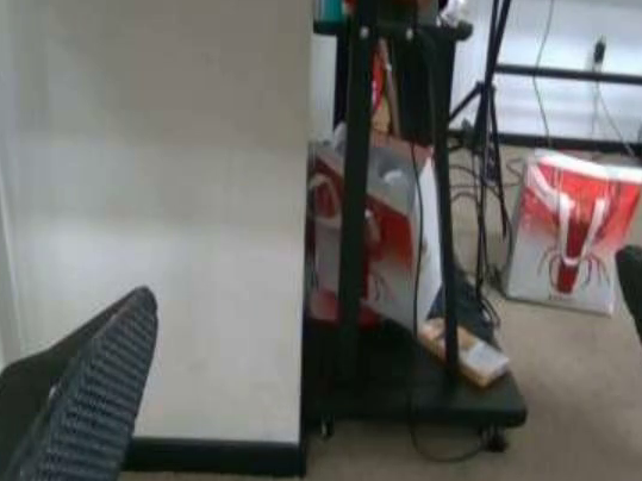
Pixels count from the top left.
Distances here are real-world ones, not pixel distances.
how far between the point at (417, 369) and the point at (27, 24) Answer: Close to 30.9 inches.
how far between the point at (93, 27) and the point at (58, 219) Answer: Close to 8.7 inches.
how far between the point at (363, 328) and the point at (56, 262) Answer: Close to 23.9 inches.
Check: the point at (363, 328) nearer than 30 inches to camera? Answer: No.
